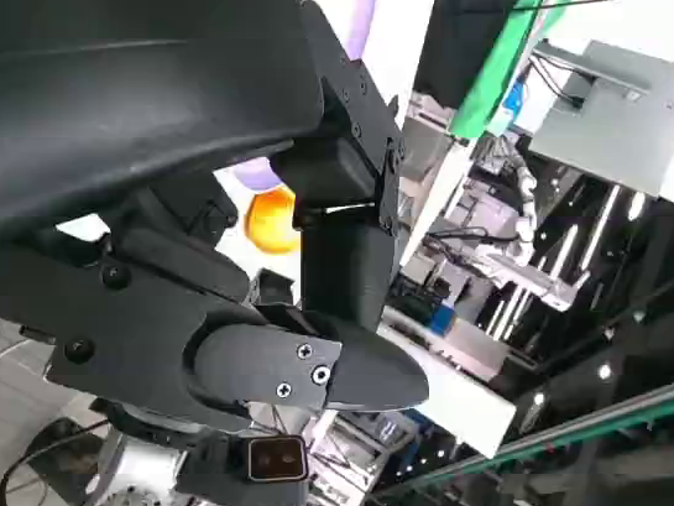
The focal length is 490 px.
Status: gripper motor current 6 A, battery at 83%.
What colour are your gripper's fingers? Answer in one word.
Black
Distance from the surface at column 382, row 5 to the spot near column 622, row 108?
About 113 cm apart.
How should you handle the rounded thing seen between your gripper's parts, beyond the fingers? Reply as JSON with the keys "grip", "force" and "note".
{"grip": "close the fingers evenly around its sides", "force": "gentle", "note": "its firmness is unknown, so start light and tighten only if it slips"}
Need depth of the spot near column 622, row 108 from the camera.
Estimated at 137 cm.
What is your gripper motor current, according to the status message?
6 A
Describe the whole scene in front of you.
My dark gripper fills much of the left side, with a bright orange rounded object on a white surface beyond it. The view is tilted, and the background shows a large indoor space with equipment, a pale robotic arm, cables and rows of ceiling lights.
